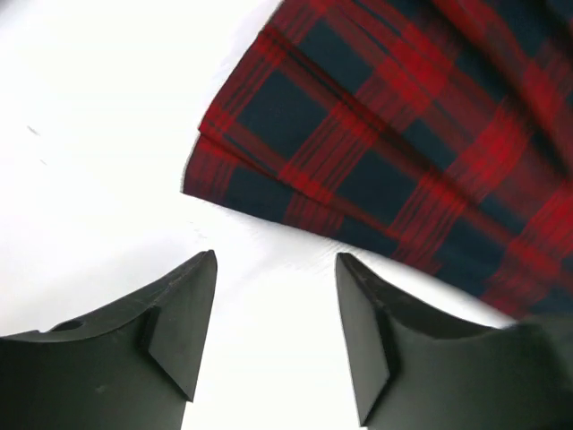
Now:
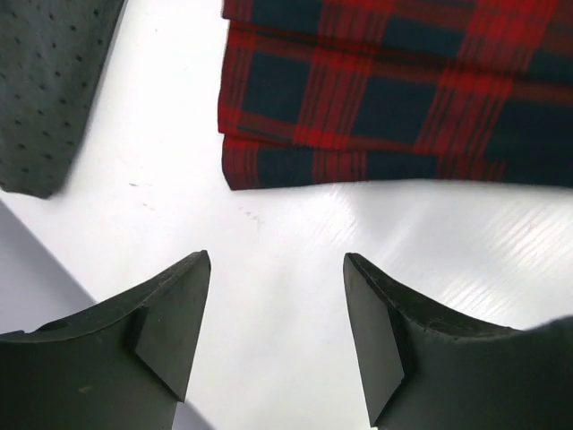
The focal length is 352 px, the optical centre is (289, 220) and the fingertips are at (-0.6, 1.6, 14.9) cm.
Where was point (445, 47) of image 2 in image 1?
[441, 159]
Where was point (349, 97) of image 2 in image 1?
[347, 159]
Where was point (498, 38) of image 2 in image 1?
[477, 172]
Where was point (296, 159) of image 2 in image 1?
[274, 193]
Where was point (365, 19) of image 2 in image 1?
[400, 106]
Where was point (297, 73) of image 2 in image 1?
[310, 115]
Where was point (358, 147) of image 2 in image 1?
[338, 208]
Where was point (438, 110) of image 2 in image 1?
[412, 204]
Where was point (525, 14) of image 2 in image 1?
[498, 163]
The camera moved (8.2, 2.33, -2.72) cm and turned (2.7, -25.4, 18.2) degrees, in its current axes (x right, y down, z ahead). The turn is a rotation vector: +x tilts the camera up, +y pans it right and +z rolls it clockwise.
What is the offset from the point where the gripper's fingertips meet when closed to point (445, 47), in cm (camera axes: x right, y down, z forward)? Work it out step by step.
Match in image 1: (441, 159)
Lens distortion: small
With the camera's turn undone = (441, 159) rotated by (-2.7, 25.4, -18.2) degrees = (643, 67)
Disparity in x = 643 - 445 = 198 px
Pixels from centre = 643 - 289 = 354 px
Depth = (focal length * move right - pixels from centre * move ahead) / disparity = (352 * 8.2 - 354 * (-2.72)) / 198 = (2886.4 - (-962.88)) / 198 = 3849.28 / 198 = 19.4 cm
Right of the camera = (x - centre x) * depth / focal length = (445 - 289) * 19.4 / 352 = 8.6 cm
Down from the camera = (y - centre y) * depth / focal length = (47 - 220) * 19.4 / 352 = -9.5 cm
Offset = (right, down, depth) - fingertips = (8.6, -9.5, 19.4) - (-0.6, 1.6, 14.9) = (9.2, -11.1, 4.5) cm
Between the fingers? no
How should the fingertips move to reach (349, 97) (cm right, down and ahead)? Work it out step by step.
Match in image 1: (347, 159)
Lens distortion: small
With the camera's turn undone = (347, 159) rotated by (-2.7, 25.4, -18.2) degrees = (503, 121)
Disparity in x = 503 - 349 = 154 px
Pixels from centre = 503 - 289 = 214 px
Depth = (focal length * move right - pixels from centre * move ahead) / disparity = (352 * 8.2 - 214 * (-2.72)) / 154 = (2886.4 - (-582.08)) / 154 = 3468.48 / 154 = 22.5 cm
Right of the camera = (x - centre x) * depth / focal length = (349 - 289) * 22.5 / 352 = 3.8 cm
Down from the camera = (y - centre y) * depth / focal length = (97 - 220) * 22.5 / 352 = -7.9 cm
Offset = (right, down, depth) - fingertips = (3.8, -7.9, 22.5) - (-0.6, 1.6, 14.9) = (4.4, -9.5, 7.6) cm
Between the fingers? no
